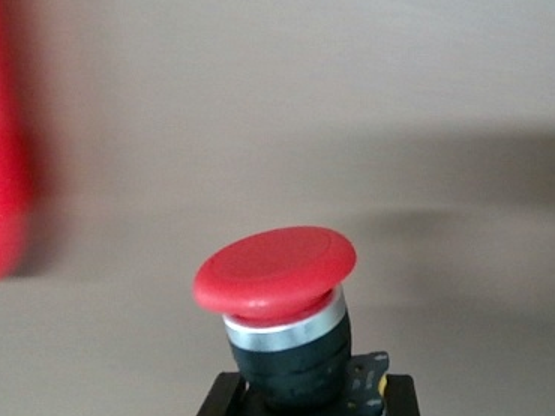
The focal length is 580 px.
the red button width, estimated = 0.04 m.
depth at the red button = 0.13 m.
